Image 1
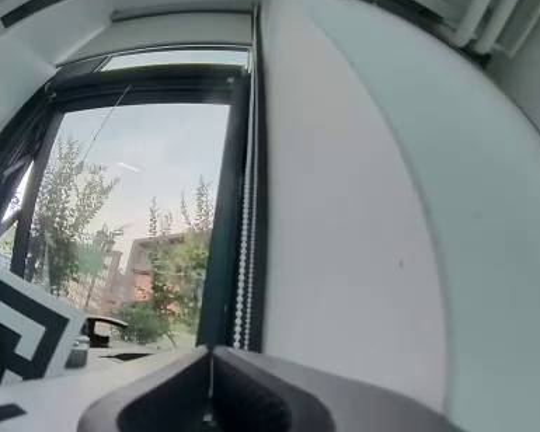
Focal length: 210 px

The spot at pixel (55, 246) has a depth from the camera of 396mm.
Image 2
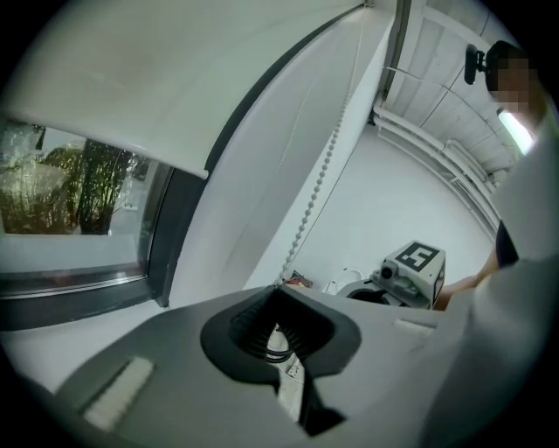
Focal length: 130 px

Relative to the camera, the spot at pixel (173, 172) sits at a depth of 316mm.
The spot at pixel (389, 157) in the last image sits 1369mm from the camera.
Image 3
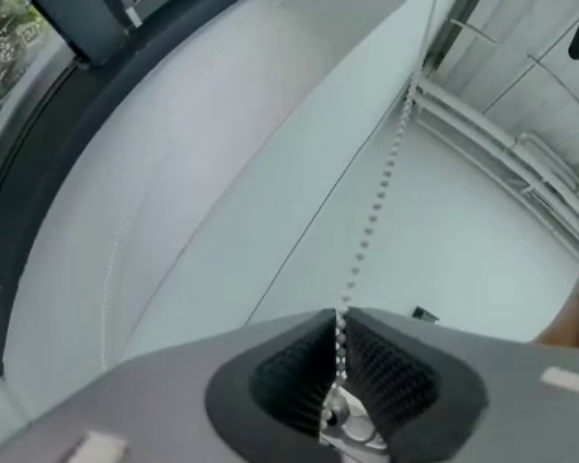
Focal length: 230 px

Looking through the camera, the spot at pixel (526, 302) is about 1470mm away.
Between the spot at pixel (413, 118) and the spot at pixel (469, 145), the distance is 613mm.
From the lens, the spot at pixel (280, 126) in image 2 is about 249mm away.
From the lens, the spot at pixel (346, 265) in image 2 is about 1556mm away.
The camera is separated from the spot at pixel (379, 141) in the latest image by 1774mm.
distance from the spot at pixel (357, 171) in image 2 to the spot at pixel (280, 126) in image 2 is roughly 1733mm
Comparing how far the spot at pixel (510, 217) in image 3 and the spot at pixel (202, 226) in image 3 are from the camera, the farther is the spot at pixel (510, 217) in image 3.
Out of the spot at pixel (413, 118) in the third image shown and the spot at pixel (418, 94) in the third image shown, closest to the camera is the spot at pixel (418, 94) in the third image shown.
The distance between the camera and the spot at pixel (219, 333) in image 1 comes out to 248mm.
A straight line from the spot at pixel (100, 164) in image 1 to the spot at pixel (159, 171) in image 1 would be 197mm long.
